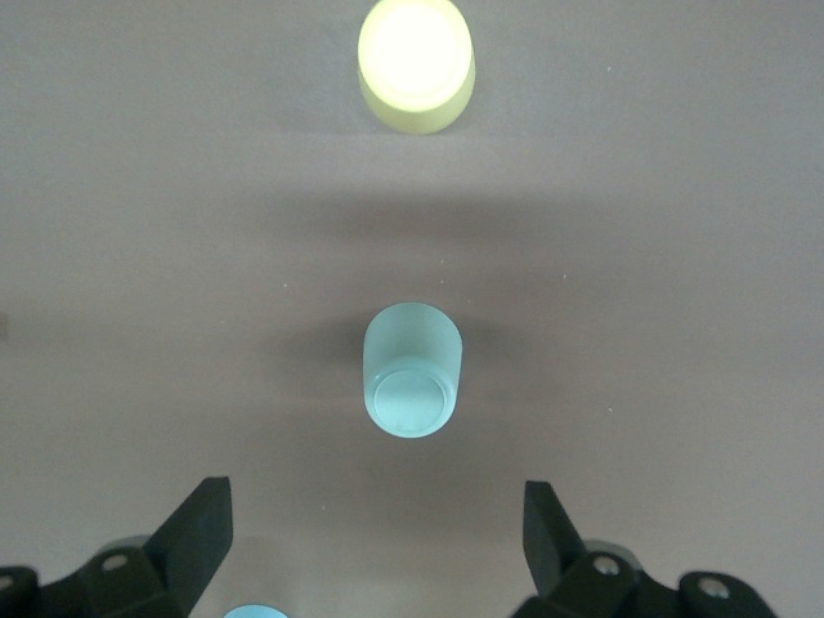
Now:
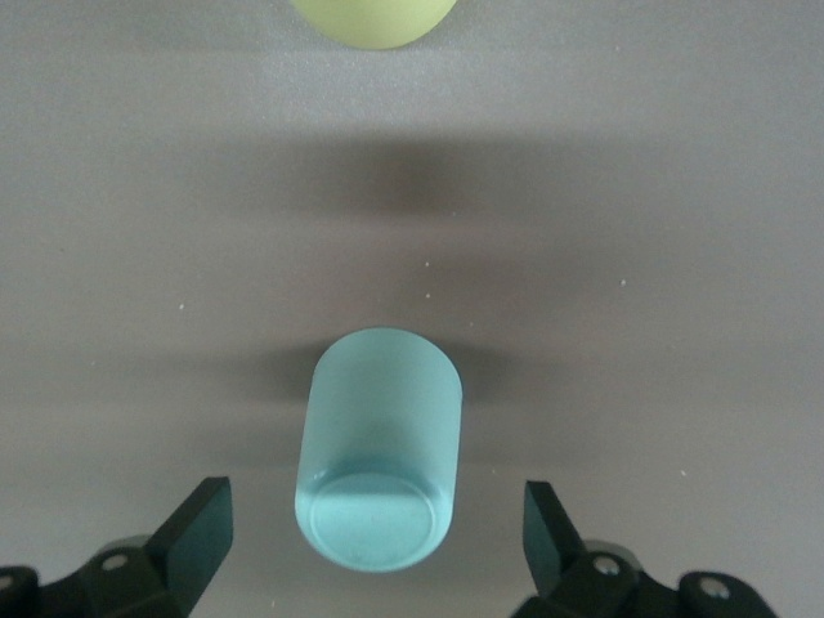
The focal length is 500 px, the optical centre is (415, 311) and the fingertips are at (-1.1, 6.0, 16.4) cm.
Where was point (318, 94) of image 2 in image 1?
[381, 159]
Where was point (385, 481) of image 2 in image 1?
[417, 376]
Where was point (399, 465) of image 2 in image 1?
[425, 366]
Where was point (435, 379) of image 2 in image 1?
[448, 330]
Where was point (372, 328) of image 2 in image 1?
[406, 302]
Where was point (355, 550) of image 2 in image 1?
[398, 422]
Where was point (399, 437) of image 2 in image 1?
[425, 355]
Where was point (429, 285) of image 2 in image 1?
[447, 280]
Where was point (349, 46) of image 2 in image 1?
[401, 132]
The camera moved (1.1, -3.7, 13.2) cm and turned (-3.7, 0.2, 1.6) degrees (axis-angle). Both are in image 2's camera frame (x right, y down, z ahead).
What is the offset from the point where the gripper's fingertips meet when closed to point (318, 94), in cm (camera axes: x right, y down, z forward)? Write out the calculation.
In image 1: (381, 159)
Lens distortion: small
Without the rotation = (381, 159) rotated by (3.7, -0.2, -1.6) degrees = (374, 124)
Shift in x = 374 - 318 = 56 px
Pixels from centre = 374 - 415 = -41 px
Depth = (focal length × move right - pixels from centre × move ahead) / shift = (500 × 1.1 - (-41) × 13.2) / 56 = (550 - (-541.2)) / 56 = 1091.2 / 56 = 19.5 cm
Right of the camera = (x - centre x) × depth / focal length = (318 - 415) × 19.5 / 500 = -3.8 cm
Down from the camera = (y - centre y) × depth / focal length = (94 - 311) × 19.5 / 500 = -8.5 cm
From the fingertips = (right, down, depth) - fingertips = (-3.8, -8.5, 19.5) - (-1.1, 6.0, 16.4) = (-2.7, -14.5, 3.1) cm
Would closing now pinch that exact spot? no
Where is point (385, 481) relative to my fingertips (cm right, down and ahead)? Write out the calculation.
In image 1: (417, 376)
Lens distortion: small
Without the rotation = (417, 376) rotated by (3.7, -0.2, -1.6) degrees = (417, 343)
Shift in y = 343 - 481 = -138 px
Pixels from centre = 343 - 311 = 32 px
Depth = (focal length × move down - pixels from centre × move ahead) / shift = (500 × (-3.7) - 32 × 13.2) / (-138) = (-1850 - 422.4) / (-138) = -2272.4 / (-138) = 16.5 cm
Right of the camera = (x - centre x) × depth / focal length = (385 - 415) × 16.5 / 500 = -1.0 cm
Down from the camera = (y - centre y) × depth / focal length = (481 - 311) × 16.5 / 500 = 5.6 cm
From the fingertips = (right, down, depth) - fingertips = (-1.0, 5.6, 16.5) - (-1.1, 6.0, 16.4) = (0.1, -0.4, 0.1) cm
Would closing now pinch that exact spot? yes
